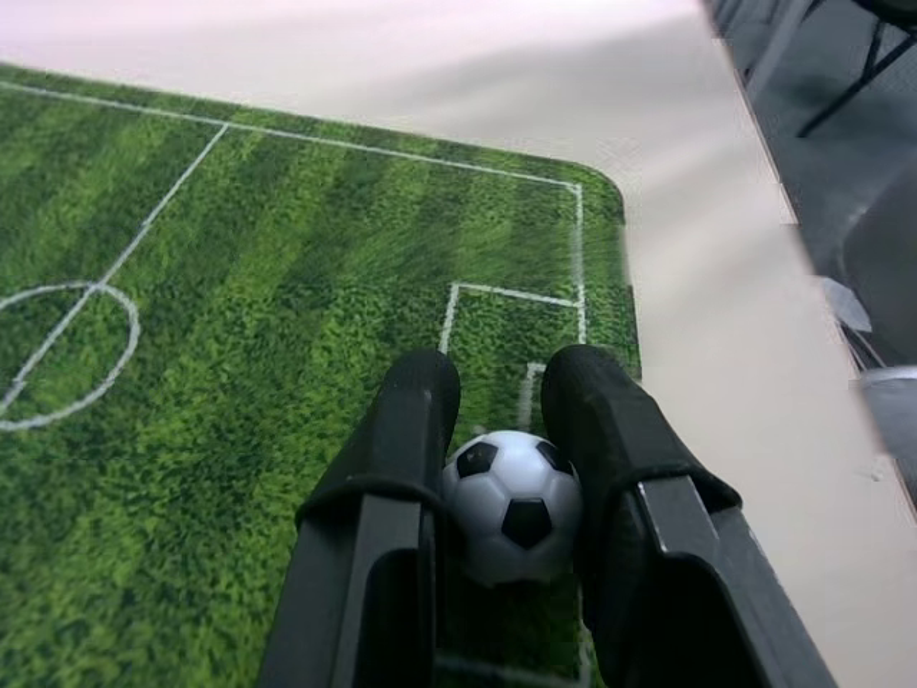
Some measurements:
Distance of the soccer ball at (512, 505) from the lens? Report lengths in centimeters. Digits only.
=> 7.5
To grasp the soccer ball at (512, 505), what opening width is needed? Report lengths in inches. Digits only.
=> 0.7
